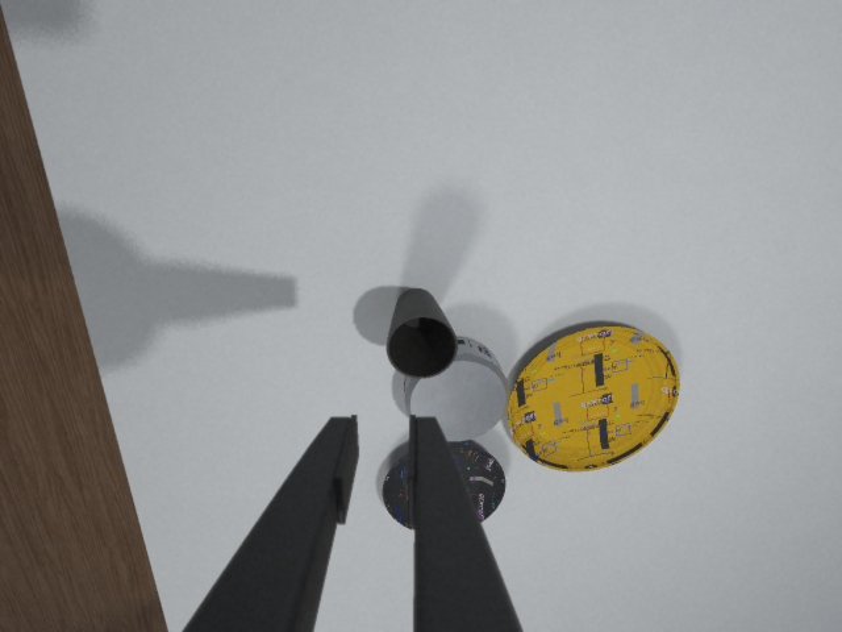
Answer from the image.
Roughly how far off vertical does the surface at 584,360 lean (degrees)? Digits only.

90

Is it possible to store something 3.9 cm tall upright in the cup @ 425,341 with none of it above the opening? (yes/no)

Yes.

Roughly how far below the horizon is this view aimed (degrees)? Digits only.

66

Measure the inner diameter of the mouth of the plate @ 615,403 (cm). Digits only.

14.7

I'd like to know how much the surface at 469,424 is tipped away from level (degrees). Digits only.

0

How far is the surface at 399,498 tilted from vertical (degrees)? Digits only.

52

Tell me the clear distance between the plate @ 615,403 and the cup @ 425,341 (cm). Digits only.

8.5

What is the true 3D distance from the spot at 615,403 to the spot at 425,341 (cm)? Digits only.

19.6

